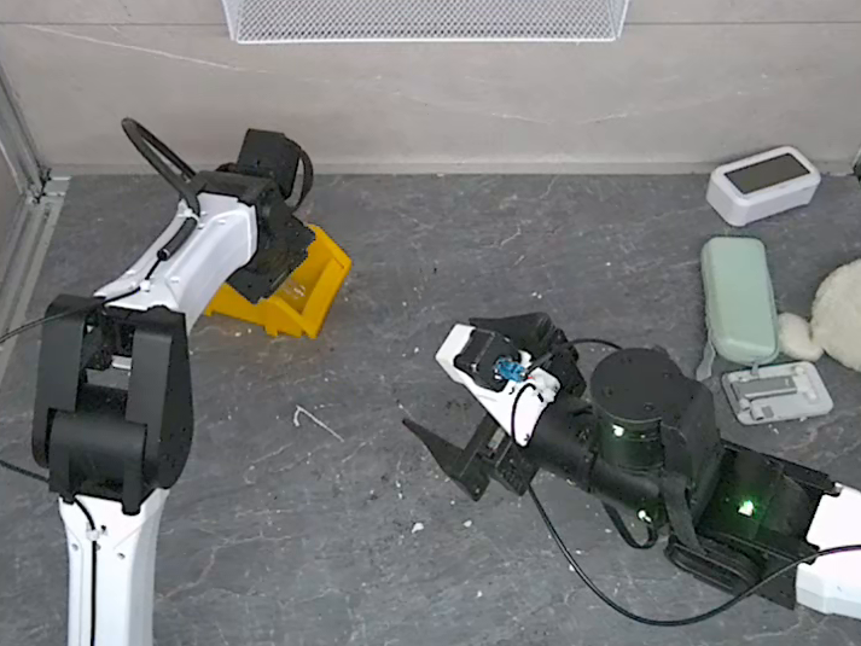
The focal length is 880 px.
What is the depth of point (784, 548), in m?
0.511
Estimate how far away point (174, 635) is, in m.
0.841
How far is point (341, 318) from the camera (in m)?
1.075
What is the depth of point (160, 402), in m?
0.579
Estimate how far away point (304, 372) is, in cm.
102.9
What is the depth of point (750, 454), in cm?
56.8
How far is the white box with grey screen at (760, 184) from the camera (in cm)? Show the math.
Edge pixels: (706, 202), (814, 166)
True size ≈ 15.6 cm
Apparent size = sqrt((814 - 706)^2 + (202 - 166)^2) = 114 px
Depth = focal length * true size / apparent size = 880 * 15.6 / 114 = 120.4 cm
